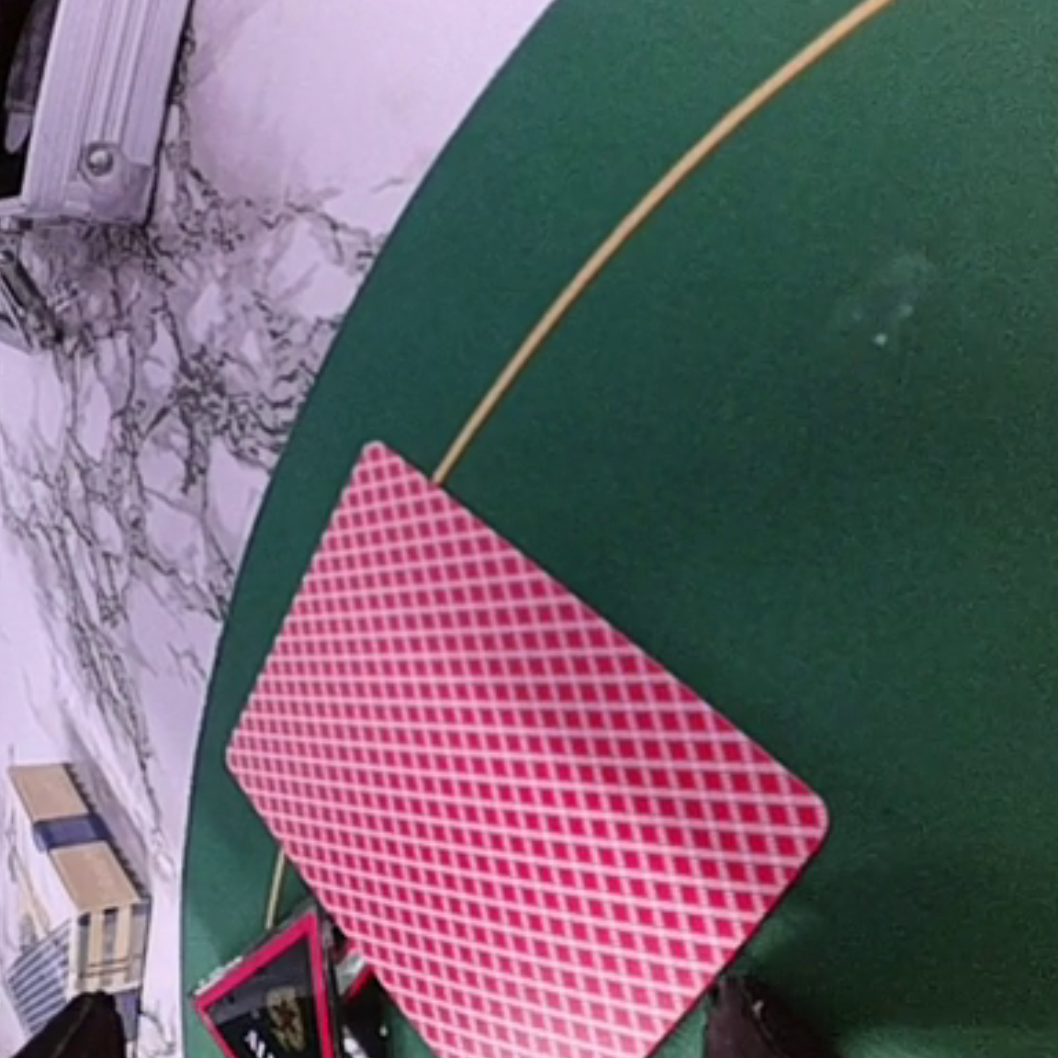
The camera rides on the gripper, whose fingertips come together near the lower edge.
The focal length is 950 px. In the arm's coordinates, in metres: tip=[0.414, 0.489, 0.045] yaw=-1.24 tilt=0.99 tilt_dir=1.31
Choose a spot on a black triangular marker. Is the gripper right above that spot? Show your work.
Black triangular marker: at (263, 1009)
Where the gripper would land: (569, 986)
Gap right in the picture ≈ -0.066 m
Gap up in the picture ≈ -0.026 m
Picture right, in the arm's axes = (cos(yaw), sin(yaw)) = (cos(-1.24), sin(-1.24)) = (0.325, -0.946)
Picture up, in the arm's axes = (-sin(yaw), cos(yaw)) = (0.946, 0.325)
Move = gap right · picture right + gap up · picture up = -0.066 · (0.325, -0.946) + (-0.026) · (0.946, 0.325) = (-0.046, 0.054) m
New position = tip + move = (0.414, 0.489) + (-0.046, 0.054) = (0.368, 0.543) m
Length of the move = √((-0.046)² + 0.054²) = 0.071 m
Lined up (within 0.02 m)? 0.071 ≥ 0.02, so no
